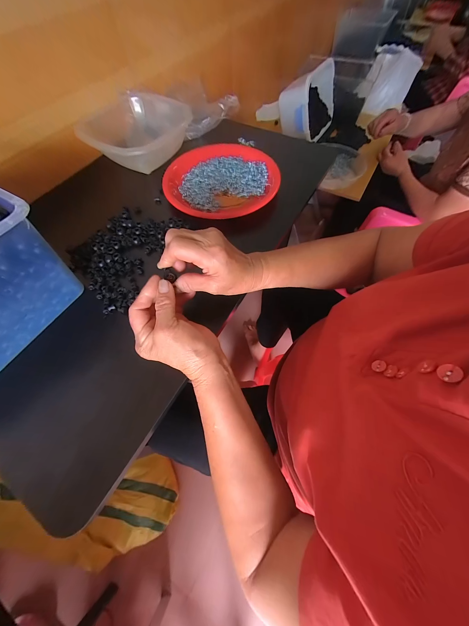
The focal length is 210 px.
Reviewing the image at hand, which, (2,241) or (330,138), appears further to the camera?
(330,138)

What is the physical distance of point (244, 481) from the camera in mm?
228

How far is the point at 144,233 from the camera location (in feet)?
1.26

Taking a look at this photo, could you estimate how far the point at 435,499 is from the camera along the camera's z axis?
0.12 meters

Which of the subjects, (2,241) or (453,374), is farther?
(2,241)

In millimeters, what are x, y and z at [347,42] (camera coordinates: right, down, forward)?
(693, -1661, 1295)

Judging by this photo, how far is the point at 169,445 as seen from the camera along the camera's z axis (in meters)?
0.43

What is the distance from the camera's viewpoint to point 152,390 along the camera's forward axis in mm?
357

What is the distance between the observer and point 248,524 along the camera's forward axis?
219 millimetres

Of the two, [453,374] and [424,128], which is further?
[424,128]

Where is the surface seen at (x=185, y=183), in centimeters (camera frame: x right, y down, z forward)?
(-10.5, -27.5, 44.7)

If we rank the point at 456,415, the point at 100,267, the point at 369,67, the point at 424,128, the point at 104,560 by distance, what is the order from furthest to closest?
the point at 369,67
the point at 424,128
the point at 104,560
the point at 100,267
the point at 456,415

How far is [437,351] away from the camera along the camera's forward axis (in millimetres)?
174

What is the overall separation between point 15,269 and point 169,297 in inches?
7.16

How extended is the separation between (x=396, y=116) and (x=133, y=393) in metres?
1.13

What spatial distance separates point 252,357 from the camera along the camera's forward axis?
997mm

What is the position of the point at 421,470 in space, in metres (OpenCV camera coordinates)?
(0.119, 0.100, 0.134)

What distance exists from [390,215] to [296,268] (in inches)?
27.70

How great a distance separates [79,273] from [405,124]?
113.3 centimetres

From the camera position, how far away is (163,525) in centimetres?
76.6

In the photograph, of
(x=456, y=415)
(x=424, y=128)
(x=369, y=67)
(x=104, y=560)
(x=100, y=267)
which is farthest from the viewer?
(x=369, y=67)

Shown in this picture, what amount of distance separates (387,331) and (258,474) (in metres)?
0.20

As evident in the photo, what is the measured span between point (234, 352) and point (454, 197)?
35.74 inches
